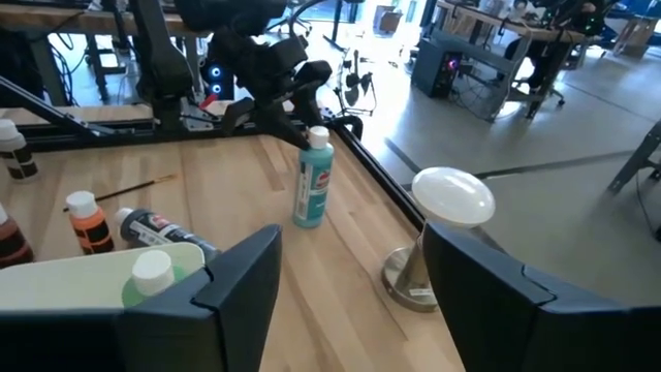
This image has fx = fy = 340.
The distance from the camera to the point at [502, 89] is 3.09 meters.
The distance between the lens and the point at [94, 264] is 0.35 meters.
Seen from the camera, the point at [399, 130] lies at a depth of 2.83 meters.
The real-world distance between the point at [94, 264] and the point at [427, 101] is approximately 3.45 meters.
